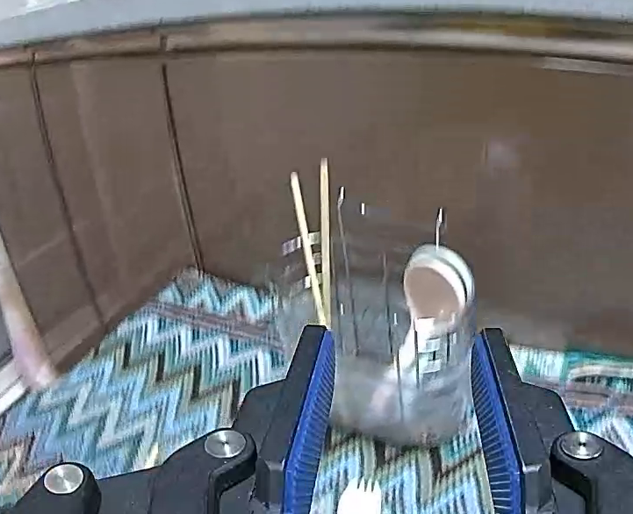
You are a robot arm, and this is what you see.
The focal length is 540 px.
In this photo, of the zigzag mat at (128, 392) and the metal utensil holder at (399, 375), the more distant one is the zigzag mat.
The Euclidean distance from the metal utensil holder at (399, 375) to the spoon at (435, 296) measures 2.3 in.
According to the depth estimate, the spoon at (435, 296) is 13.6 in from the camera.
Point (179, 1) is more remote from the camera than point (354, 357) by 3.4 in.
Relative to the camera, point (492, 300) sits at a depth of 18.3 in.
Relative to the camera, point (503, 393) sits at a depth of 3.6 in.
